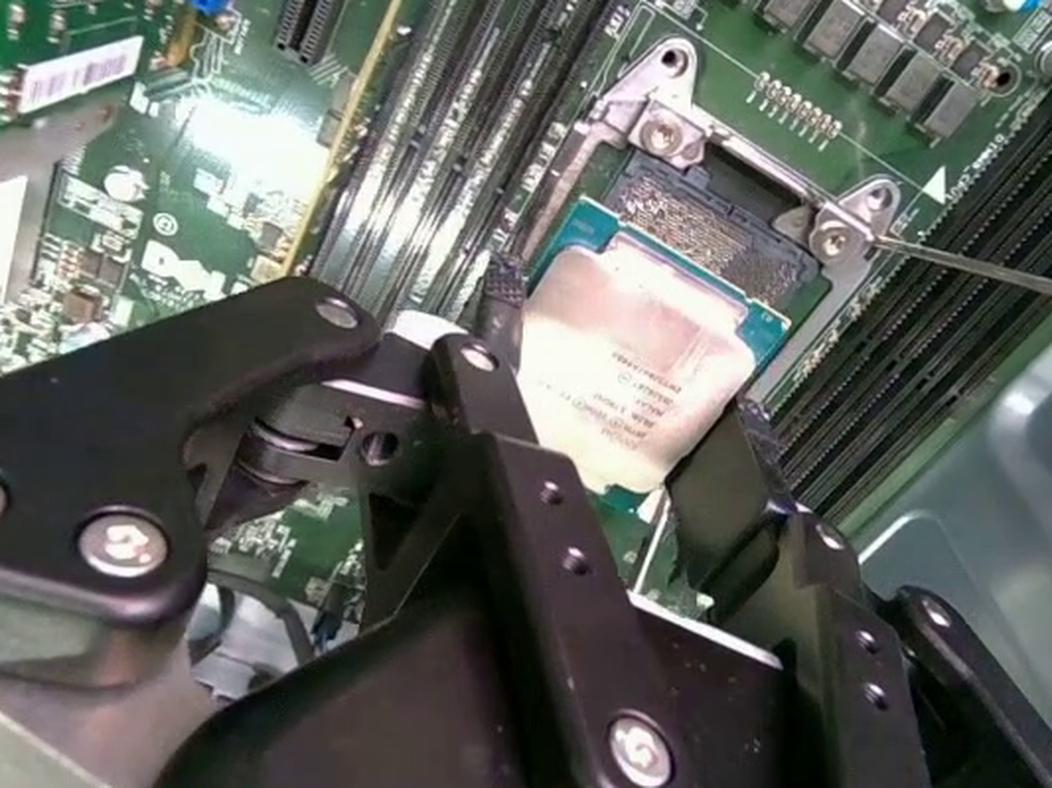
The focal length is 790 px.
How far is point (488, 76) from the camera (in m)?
0.161
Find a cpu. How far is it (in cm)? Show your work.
Pixel: (652, 380)
Opposite edges: (524, 302), (715, 419)
Size in the image = sqrt((715 - 524)^2 + (419 - 302)^2) = 224 px
Physical size: about 4.2 cm
Depth = focal length * physical size / size in the image = 790 * 4.2 / 224 = 14.8 cm
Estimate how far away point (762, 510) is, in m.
0.126
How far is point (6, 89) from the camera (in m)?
0.105
